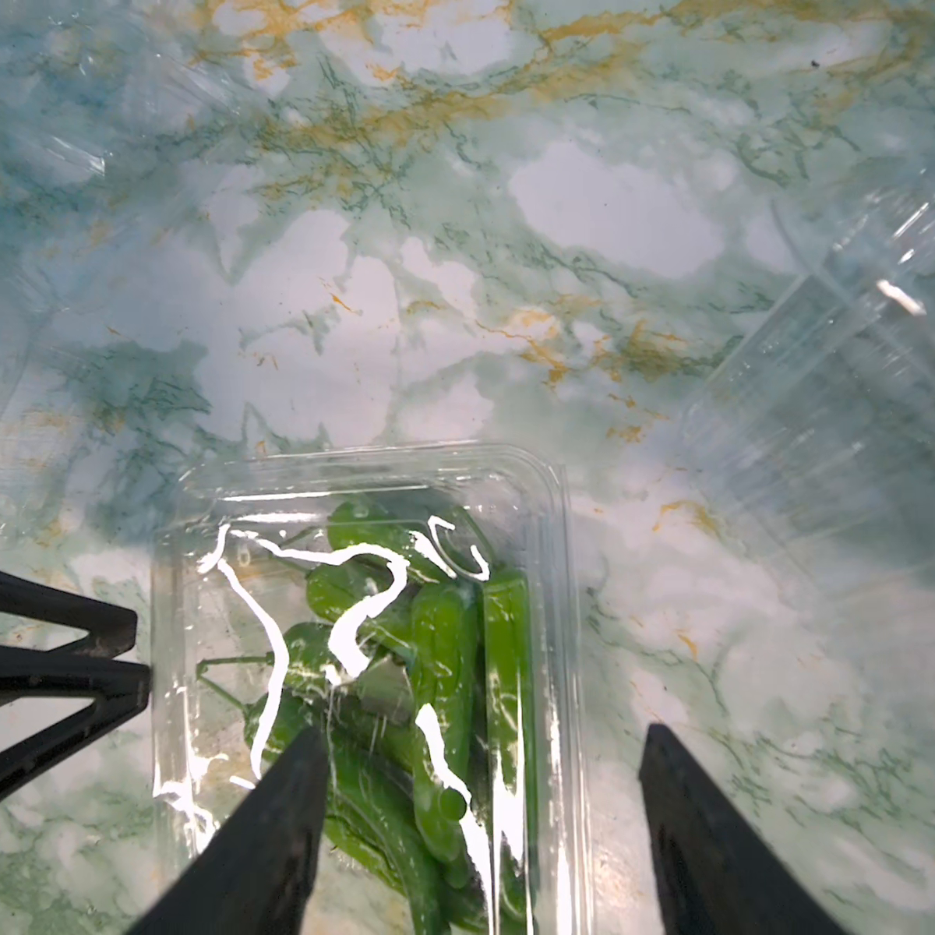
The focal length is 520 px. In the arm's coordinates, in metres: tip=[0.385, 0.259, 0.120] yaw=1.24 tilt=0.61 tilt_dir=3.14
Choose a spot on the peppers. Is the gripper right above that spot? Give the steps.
Peppers: pixel (446, 647)
Spot straight below the gripper: (523, 648)
Gap right in the image ≈ -0.024 m
Gap up in the image ≈ 0.000 m
Image right, in the arm's axes = (cos(yaw), sin(yaw)) = (cos(1.24), sin(1.24)) = (0.325, 0.946)
Image up, in the arm's axes = (-sin(yaw), cos(yaw)) = (-0.946, 0.325)
Move = gap right × image right + gap up × image up = -0.024 × (0.325, 0.946) + 0.000 × (-0.946, 0.325) = (-0.008, -0.023) m
Target = tip + move = (0.385, 0.259) + (-0.008, -0.023) = (0.377, 0.236) m
Length of the move = √((-0.008)² + (-0.023)²) = 0.024 m
Lined up (within 0.02 m)? 0.024 ≥ 0.02, so no
